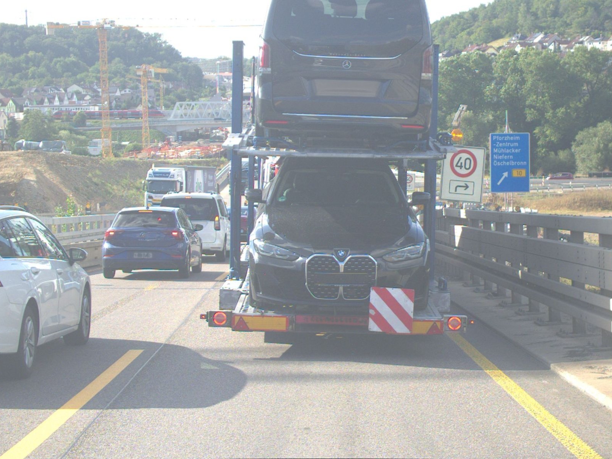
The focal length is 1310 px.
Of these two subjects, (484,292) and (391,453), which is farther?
(484,292)

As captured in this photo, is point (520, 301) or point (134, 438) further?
point (520, 301)

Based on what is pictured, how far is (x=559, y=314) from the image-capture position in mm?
16802

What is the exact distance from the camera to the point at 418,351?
1300 cm

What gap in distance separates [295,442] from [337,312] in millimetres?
5699

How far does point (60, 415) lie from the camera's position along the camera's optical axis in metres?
9.40

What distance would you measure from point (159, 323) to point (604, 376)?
22.0 feet

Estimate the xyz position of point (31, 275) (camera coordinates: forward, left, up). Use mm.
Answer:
(11106, 2322, -384)

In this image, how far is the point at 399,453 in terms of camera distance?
8.27 meters

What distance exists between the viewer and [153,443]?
8.45 metres

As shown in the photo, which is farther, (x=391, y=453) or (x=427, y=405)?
(x=427, y=405)

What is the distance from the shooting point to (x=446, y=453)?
26.8 ft

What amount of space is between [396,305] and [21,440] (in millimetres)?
4808

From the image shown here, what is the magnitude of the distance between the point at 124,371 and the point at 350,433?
3.68 m

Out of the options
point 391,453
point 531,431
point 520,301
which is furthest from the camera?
point 520,301

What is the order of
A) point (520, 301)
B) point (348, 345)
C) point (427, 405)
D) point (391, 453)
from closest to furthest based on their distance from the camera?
point (391, 453) → point (427, 405) → point (348, 345) → point (520, 301)

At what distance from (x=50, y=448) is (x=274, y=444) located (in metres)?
1.40

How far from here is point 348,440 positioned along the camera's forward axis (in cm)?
849

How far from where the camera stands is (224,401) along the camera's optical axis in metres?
10.3

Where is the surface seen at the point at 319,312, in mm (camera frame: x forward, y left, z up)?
(14096, -146, -887)

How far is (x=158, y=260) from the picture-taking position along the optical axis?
25.5m

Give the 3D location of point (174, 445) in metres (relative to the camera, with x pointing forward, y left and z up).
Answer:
(8.36, 0.84, -1.36)

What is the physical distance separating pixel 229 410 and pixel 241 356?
3.21 m
